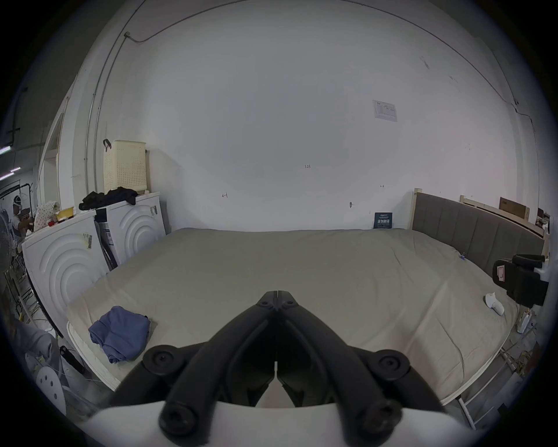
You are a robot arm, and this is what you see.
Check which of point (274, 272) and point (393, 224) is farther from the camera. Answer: Point (393, 224).
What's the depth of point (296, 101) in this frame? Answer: Approx. 100.1 cm.
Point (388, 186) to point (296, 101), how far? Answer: Approx. 97.6 cm.
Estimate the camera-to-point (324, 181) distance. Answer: Approx. 116.1 cm.
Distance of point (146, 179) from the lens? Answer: Approx. 120.8 cm.
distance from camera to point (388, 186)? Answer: Approx. 112.4 cm.
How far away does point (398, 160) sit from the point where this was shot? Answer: Approx. 105.3 cm.
